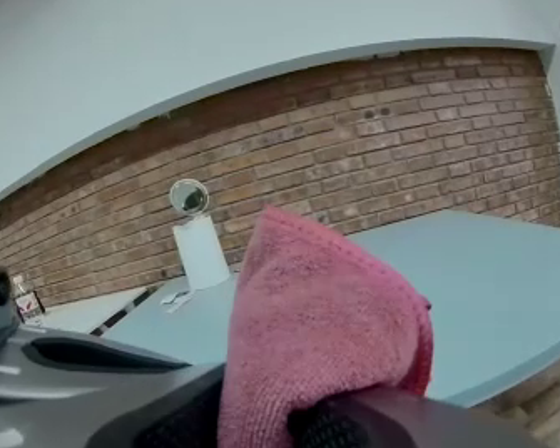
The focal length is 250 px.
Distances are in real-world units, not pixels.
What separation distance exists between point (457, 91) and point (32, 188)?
203.3 centimetres

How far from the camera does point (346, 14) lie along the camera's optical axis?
2.478 feet

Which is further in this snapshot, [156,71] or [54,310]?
[54,310]

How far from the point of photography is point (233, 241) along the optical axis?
0.974m

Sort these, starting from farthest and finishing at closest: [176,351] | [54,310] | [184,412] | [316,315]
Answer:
[54,310]
[176,351]
[316,315]
[184,412]

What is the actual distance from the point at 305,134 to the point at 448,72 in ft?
2.257

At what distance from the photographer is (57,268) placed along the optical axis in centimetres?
100.3

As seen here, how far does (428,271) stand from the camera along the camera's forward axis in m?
0.475

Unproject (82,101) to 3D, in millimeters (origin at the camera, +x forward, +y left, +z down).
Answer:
(787, 766, -503)

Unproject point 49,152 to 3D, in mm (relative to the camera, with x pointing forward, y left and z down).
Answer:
(812, 961, -319)

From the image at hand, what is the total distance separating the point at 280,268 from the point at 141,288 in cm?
110.3

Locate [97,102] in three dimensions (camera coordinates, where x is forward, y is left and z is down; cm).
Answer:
(79.0, 68.8, -48.0)

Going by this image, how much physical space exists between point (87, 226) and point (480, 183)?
1.739 m

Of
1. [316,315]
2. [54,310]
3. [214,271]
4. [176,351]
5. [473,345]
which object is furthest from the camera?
[54,310]

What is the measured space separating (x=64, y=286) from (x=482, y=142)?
207.1 centimetres

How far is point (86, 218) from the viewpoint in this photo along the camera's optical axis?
97.4 centimetres

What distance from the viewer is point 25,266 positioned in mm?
1008

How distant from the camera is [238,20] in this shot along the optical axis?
2.491 feet

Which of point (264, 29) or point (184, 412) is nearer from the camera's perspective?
point (184, 412)

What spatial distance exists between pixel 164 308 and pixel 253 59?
84.3 cm

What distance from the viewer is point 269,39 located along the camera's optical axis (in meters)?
0.769

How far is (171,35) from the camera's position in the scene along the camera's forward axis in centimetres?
76.3
